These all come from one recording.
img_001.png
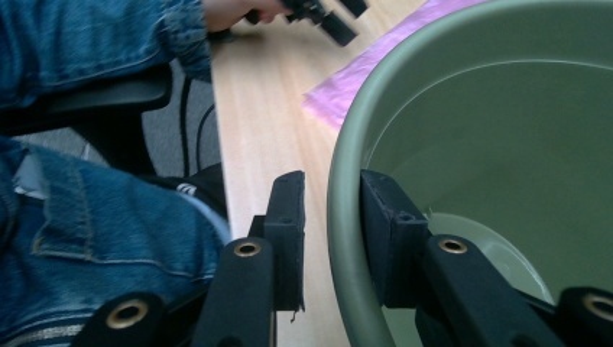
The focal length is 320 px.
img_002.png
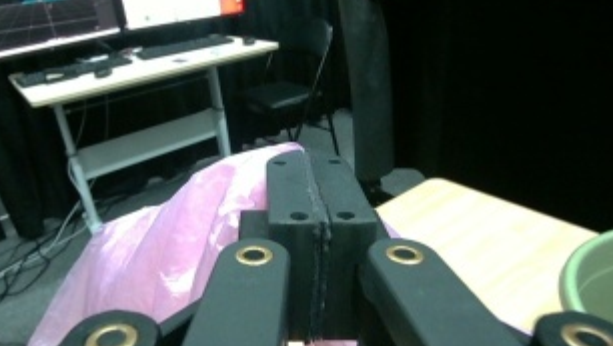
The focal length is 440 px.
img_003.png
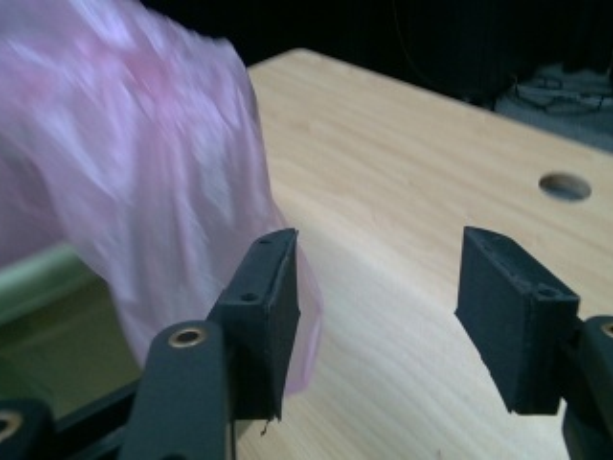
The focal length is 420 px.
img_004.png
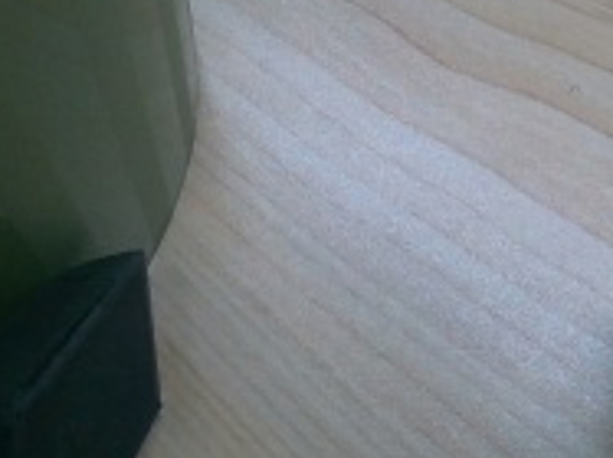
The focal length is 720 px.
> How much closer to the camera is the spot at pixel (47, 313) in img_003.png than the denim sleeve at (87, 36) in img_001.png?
7.9 inches.
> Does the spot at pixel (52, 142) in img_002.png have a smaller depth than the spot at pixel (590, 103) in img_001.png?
No.
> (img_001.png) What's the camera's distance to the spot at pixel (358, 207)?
Roughly 3.6 inches.
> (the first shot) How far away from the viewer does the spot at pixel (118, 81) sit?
Roughly 14.6 inches.
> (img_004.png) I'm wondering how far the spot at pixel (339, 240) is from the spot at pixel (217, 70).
Roughly 1.7 inches.
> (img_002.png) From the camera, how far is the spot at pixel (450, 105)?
Roughly 62.2 inches.
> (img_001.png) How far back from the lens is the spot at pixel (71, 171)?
Roughly 10.4 inches.
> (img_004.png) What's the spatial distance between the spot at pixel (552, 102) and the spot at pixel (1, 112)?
Roughly 3.7 inches.
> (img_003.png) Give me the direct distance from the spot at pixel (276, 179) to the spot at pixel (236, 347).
Roughly 16.3 inches.
